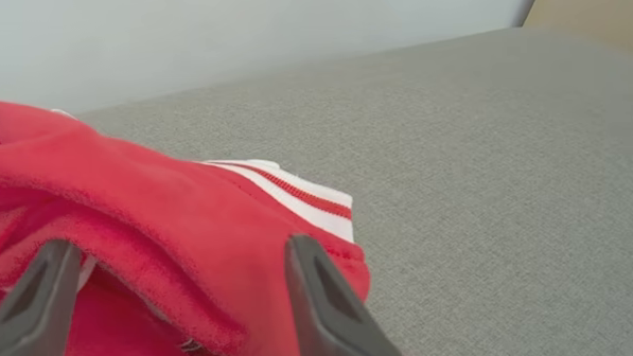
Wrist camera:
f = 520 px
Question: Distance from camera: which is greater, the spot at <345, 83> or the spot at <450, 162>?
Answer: Between the spot at <345, 83> and the spot at <450, 162>, the object deeper in the scene is the spot at <345, 83>.

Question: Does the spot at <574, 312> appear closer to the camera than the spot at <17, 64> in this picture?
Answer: Yep.

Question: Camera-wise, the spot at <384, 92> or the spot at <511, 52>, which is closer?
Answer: Comparing how far the spot at <384, 92> and the spot at <511, 52> are from the camera, the nearer is the spot at <384, 92>.

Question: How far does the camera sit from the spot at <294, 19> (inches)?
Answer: The camera sees the spot at <294, 19> at a depth of 23.9 in.

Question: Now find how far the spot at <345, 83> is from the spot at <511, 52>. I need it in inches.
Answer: Going straight from the spot at <511, 52> to the spot at <345, 83> covers 8.6 in.

